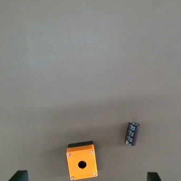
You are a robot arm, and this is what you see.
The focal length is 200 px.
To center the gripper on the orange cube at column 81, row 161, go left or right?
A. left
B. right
A. left
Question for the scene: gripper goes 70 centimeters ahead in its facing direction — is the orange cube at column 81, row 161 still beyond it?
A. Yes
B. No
B. No
